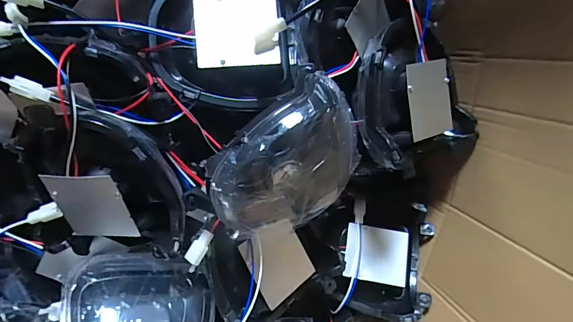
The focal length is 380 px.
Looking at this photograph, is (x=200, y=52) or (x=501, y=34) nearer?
(x=200, y=52)

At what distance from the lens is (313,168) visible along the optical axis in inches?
11.89

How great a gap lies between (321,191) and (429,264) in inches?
8.25

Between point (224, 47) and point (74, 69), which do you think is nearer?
point (224, 47)

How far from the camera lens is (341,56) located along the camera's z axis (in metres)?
0.350

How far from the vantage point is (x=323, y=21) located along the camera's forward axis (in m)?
0.342

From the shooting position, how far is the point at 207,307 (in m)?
0.358

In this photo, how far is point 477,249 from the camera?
0.410 metres

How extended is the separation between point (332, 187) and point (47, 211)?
0.252 m

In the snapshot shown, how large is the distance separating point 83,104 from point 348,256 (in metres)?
0.307

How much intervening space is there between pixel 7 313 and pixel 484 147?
17.91 inches

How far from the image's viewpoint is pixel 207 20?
12.89 inches

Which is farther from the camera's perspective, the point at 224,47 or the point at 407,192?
the point at 407,192

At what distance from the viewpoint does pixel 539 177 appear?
334 millimetres

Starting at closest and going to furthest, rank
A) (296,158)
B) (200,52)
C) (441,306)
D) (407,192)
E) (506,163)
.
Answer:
(296,158) → (200,52) → (506,163) → (441,306) → (407,192)

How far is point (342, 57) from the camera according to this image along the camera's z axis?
1.149 feet

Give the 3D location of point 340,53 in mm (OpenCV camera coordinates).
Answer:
(50, -99, 350)

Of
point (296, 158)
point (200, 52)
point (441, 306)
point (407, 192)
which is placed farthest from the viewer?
point (407, 192)

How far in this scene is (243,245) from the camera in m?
0.353

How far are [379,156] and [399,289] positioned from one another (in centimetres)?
18.8

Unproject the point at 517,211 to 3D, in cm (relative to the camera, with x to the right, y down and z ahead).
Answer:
(21.5, 4.8, 35.5)

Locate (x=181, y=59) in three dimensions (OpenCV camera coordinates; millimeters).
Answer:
(-97, -94, 352)
